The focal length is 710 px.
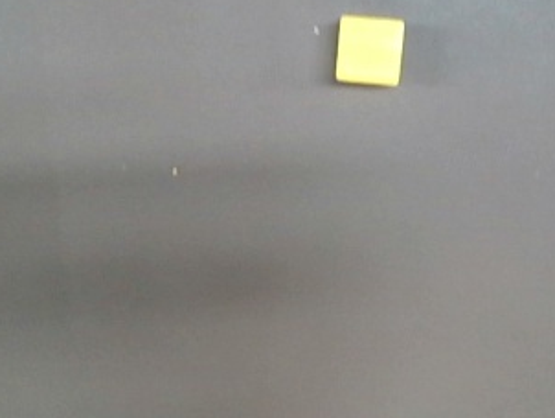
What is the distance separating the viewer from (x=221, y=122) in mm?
623

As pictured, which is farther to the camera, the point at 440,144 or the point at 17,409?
the point at 17,409

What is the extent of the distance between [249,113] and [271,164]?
4.9cm

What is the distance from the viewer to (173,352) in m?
0.674

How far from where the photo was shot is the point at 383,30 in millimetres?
542

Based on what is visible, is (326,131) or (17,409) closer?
(326,131)

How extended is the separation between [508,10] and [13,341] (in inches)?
21.13

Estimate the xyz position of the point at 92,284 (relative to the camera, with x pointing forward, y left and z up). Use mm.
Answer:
(667, 167, -68)

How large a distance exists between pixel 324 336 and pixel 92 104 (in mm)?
292

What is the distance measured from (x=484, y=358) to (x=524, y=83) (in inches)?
9.83

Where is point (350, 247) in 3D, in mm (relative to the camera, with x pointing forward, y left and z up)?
(634, -66, -34)

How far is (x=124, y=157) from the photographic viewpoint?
2.096ft

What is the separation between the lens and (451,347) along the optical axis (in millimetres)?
644

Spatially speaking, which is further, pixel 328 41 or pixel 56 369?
pixel 56 369

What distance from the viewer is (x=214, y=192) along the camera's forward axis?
63.7 cm

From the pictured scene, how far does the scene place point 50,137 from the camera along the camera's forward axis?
64.2 centimetres

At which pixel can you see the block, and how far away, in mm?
(370, 48), 546 mm

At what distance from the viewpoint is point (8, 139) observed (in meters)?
0.647
